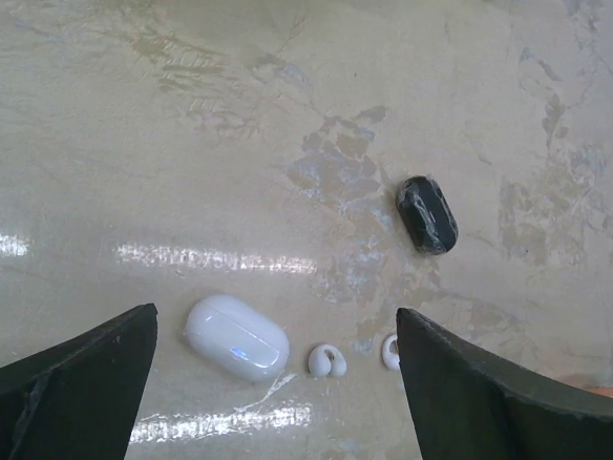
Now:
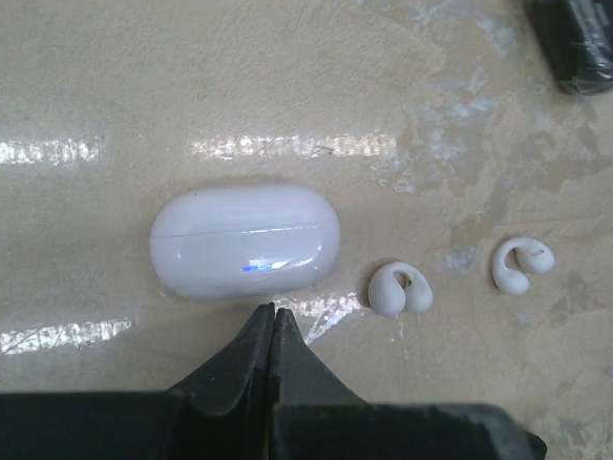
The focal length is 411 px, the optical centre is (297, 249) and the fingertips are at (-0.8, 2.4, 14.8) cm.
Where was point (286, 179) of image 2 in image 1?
[263, 292]
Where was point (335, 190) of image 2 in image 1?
[291, 298]
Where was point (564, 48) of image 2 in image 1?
[416, 230]
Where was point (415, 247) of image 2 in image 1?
[336, 336]
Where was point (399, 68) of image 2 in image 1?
[329, 232]
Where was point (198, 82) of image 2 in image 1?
[221, 231]
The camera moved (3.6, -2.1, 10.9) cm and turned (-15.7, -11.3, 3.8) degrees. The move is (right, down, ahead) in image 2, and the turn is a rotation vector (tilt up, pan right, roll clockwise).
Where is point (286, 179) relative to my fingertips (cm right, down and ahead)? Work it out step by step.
Same point in image 1: (263, 292)
Lens distortion: small
Without the rotation = (263, 292) rotated by (15.7, 11.3, -3.8) degrees = (344, 178)
Shift in x = 344 - 286 = 58 px
Pixels from centre = 344 - 297 = 47 px
Depth = (focal length * move right - pixels from centre * move ahead) / shift = (411 * 3.6 - 47 * 10.9) / 58 = (1479.6 - 512.3) / 58 = 967.3 / 58 = 16.7 cm
Right of the camera = (x - centre x) * depth / focal length = (286 - 297) * 16.7 / 411 = -0.4 cm
Down from the camera = (y - centre y) * depth / focal length = (179 - 249) * 16.7 / 411 = -2.8 cm
Offset = (right, down, depth) - fingertips = (-0.4, -2.8, 16.7) - (-0.8, 2.4, 14.8) = (0.4, -5.2, 1.9) cm
Between the fingers? no
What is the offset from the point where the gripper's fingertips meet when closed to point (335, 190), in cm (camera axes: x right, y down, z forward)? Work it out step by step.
Same point in image 1: (291, 298)
Lens distortion: small
Without the rotation = (291, 298) rotated by (15.7, 11.3, -3.8) degrees = (373, 182)
Shift in x = 373 - 335 = 38 px
Pixels from centre = 373 - 297 = 76 px
Depth = (focal length * move right - pixels from centre * move ahead) / shift = (411 * 3.6 - 76 * 10.9) / 38 = (1479.6 - 828.4) / 38 = 651.2 / 38 = 17.1 cm
Right of the camera = (x - centre x) * depth / focal length = (335 - 297) * 17.1 / 411 = 1.6 cm
Down from the camera = (y - centre y) * depth / focal length = (190 - 249) * 17.1 / 411 = -2.5 cm
Offset = (right, down, depth) - fingertips = (1.6, -2.5, 17.1) - (-0.8, 2.4, 14.8) = (2.4, -4.9, 2.3) cm
Between the fingers? no
